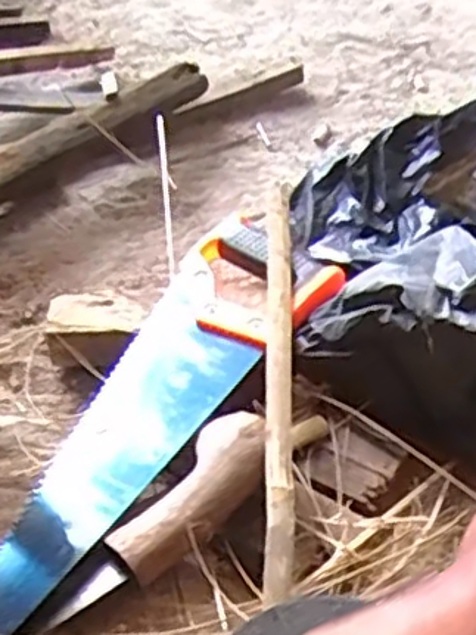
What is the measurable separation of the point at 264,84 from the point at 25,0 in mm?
459

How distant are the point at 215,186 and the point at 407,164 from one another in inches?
8.83

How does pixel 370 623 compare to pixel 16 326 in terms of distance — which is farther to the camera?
pixel 16 326

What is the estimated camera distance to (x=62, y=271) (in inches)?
30.93

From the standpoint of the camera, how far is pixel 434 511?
0.558 meters

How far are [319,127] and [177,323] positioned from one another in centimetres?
38.2

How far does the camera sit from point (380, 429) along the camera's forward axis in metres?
0.599

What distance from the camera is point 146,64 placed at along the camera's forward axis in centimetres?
108.9

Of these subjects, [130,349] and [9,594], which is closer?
[9,594]

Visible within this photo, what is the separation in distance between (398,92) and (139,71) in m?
0.305

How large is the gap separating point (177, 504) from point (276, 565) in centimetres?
7.0

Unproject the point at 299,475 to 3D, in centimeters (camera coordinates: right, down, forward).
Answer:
(4.0, 10.1, 55.6)

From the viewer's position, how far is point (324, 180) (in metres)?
0.744

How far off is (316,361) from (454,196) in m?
0.238

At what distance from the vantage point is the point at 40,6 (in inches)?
49.28

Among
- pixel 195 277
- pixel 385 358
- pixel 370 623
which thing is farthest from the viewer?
pixel 195 277

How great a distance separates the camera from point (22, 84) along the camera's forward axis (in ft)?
3.292

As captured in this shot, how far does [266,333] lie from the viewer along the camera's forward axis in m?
0.617

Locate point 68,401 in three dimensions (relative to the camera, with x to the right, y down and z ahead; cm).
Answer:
(-12.5, 6.3, 65.5)

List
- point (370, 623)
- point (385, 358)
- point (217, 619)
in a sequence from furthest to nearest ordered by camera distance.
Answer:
point (385, 358) > point (217, 619) > point (370, 623)

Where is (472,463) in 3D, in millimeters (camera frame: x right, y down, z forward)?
(158, 98, 578)

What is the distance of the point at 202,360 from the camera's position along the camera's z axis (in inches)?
24.11

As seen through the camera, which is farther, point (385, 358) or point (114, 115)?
point (114, 115)
